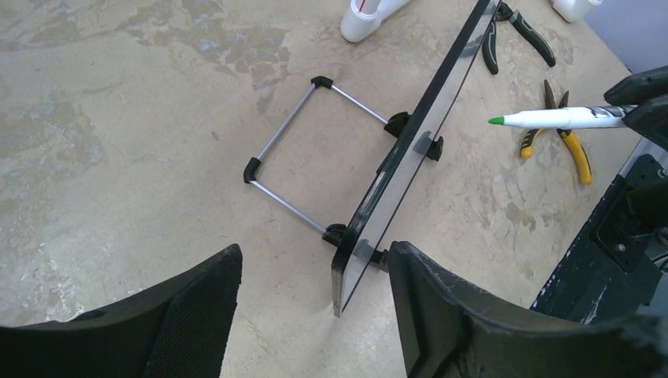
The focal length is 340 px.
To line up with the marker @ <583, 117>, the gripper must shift right.
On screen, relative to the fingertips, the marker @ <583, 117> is higher.
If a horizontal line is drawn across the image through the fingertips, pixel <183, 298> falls below it.
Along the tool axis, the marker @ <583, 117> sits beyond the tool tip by 0.043 meters.
